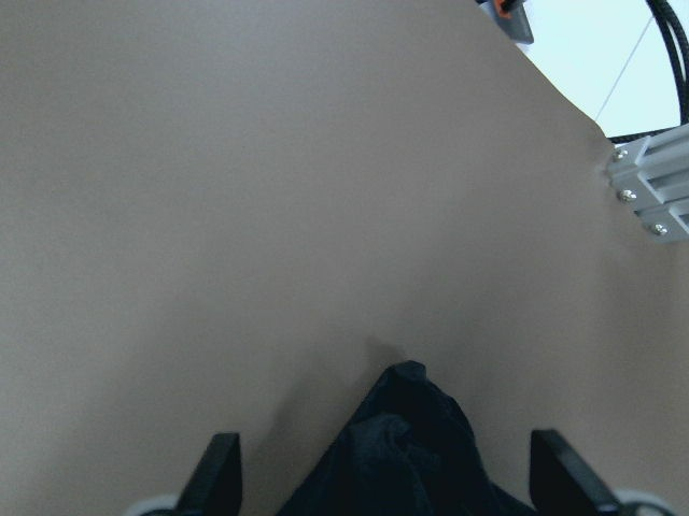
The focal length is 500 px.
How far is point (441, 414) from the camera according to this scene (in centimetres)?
22.0

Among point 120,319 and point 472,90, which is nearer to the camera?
point 120,319

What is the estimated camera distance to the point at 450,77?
298 mm

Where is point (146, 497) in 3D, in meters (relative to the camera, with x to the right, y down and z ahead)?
(-0.074, 0.089, 0.188)

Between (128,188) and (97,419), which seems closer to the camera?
(97,419)

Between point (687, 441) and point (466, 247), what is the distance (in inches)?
7.74

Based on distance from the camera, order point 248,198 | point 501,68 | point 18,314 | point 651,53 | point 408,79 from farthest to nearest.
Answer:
point 651,53 → point 501,68 → point 408,79 → point 248,198 → point 18,314

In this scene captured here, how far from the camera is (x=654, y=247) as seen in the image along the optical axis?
0.340m

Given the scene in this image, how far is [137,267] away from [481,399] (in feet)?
0.587

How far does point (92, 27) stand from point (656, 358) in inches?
14.45

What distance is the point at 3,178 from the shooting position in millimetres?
194

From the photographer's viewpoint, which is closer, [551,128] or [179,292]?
[179,292]

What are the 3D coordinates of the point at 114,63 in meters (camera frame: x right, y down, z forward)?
(-0.102, -0.088, 0.222)

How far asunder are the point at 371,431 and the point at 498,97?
0.217 m

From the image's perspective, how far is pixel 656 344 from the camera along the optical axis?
32.3 cm

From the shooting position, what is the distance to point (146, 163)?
0.218 metres

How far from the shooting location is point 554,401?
0.279m

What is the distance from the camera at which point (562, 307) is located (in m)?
0.297

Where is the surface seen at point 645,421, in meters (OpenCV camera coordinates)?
(0.183, 0.099, 0.304)

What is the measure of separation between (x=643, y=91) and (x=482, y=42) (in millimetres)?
251

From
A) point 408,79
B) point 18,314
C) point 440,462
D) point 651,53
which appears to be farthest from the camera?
point 651,53

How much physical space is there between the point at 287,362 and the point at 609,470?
0.202 meters

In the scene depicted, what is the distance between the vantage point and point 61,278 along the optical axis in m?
0.194
